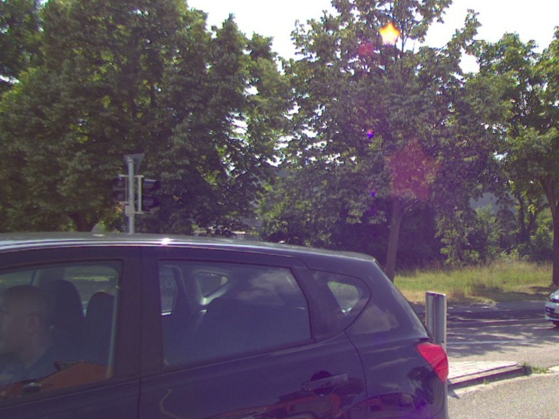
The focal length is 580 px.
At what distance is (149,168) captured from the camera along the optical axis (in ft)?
69.5

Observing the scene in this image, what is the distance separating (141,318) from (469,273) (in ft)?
83.7

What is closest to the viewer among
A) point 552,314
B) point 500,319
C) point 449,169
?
point 552,314

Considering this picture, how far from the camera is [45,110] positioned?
21.0m

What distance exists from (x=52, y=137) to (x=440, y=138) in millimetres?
13820

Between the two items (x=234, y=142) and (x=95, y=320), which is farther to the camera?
(x=234, y=142)

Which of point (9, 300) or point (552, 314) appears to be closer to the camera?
point (9, 300)

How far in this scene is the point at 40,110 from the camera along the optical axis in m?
21.0

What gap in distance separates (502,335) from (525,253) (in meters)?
42.0

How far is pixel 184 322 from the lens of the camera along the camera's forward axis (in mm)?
3679

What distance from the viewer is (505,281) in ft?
86.5

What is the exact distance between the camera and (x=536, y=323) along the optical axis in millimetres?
13262

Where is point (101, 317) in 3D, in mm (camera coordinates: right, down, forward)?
(-966, 581, 3358)

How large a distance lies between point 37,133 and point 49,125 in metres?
2.06

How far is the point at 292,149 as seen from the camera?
19.7m

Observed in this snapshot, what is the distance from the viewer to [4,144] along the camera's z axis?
21.4m

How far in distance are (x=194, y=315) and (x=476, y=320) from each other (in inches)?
434

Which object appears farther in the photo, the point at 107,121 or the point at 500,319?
the point at 107,121

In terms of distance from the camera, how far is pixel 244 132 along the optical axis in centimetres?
2437

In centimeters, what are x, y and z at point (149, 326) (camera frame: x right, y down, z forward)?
(-75, 67, 351)

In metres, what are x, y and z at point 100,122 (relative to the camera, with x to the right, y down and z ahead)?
(-5.91, -2.76, 20.98)

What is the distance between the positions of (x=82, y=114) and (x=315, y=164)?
27.2ft

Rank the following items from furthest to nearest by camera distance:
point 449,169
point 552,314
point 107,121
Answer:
1. point 107,121
2. point 449,169
3. point 552,314
